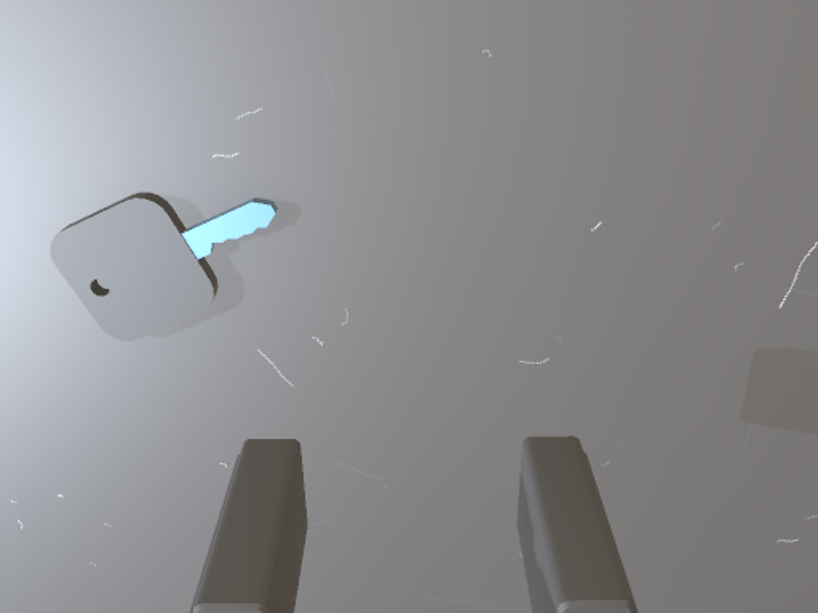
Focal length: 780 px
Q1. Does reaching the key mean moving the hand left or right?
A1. Left.

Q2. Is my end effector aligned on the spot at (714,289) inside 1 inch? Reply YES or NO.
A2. NO.

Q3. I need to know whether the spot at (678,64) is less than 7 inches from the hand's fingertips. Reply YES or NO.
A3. YES.

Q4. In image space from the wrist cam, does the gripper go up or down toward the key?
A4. Up.

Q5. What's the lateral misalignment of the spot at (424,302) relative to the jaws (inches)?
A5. Right 0.1 inches.

